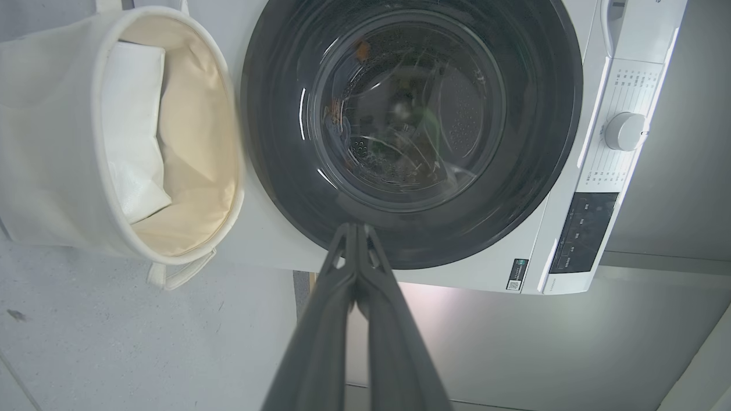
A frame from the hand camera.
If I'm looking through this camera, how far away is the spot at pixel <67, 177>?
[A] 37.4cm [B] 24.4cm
[B] 24.4cm

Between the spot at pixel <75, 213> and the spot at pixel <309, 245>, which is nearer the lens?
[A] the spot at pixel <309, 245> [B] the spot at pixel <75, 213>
[B] the spot at pixel <75, 213>

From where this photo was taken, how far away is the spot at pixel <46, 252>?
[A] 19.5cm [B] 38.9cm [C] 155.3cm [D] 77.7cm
[B] 38.9cm

